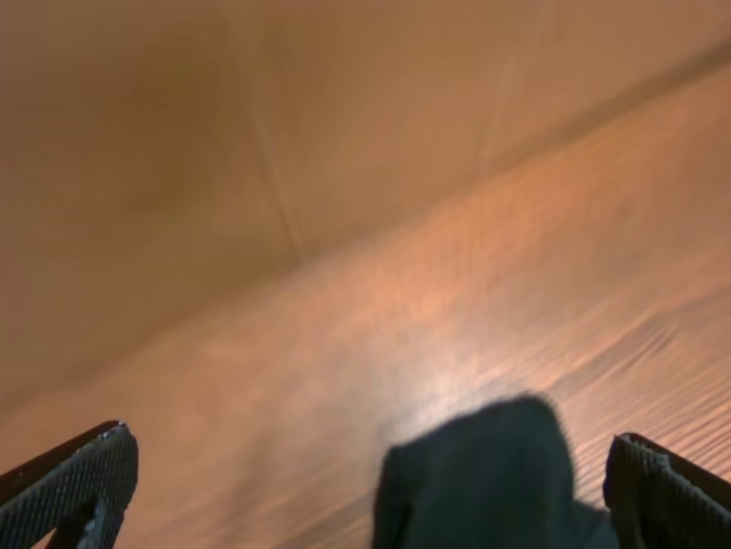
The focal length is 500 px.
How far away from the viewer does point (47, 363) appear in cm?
31.6

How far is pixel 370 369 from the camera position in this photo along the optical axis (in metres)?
0.325

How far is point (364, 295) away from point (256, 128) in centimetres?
15.5

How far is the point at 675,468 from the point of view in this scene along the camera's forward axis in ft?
0.245

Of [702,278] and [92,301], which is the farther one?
[702,278]

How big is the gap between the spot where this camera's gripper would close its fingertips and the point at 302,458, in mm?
228

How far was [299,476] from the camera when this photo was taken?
11.88 inches

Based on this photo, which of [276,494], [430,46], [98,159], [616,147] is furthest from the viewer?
[616,147]

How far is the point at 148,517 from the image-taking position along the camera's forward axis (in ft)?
0.979

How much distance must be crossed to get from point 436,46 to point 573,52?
0.377 ft

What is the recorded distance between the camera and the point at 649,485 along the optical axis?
0.261 feet

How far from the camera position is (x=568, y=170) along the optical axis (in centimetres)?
37.4

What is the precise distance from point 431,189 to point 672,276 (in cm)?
17.7

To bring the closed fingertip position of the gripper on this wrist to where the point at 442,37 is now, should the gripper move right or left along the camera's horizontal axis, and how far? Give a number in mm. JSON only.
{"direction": "right", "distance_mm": 35}

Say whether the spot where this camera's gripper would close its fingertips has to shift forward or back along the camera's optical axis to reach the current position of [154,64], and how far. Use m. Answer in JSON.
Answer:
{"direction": "forward", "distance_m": 0.075}

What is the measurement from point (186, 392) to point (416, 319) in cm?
16.0

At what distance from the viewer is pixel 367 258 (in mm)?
356

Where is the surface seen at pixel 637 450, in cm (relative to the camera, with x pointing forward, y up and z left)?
(8.4, -3.0, -4.7)

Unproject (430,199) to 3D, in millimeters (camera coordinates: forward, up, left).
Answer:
(371, 56, -48)

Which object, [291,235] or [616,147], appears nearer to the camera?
[291,235]

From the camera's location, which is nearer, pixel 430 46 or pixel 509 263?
pixel 430 46

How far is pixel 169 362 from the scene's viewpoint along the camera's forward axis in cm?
33.6

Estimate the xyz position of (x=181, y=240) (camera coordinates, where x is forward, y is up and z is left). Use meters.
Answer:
(0.266, 0.018, 0.098)

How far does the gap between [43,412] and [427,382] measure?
0.833ft

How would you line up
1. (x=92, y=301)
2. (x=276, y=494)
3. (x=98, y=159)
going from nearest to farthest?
(x=98, y=159) → (x=92, y=301) → (x=276, y=494)

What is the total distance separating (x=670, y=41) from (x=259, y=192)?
0.313 metres

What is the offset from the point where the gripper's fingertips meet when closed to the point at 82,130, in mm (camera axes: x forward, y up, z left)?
(83, 86, 102)
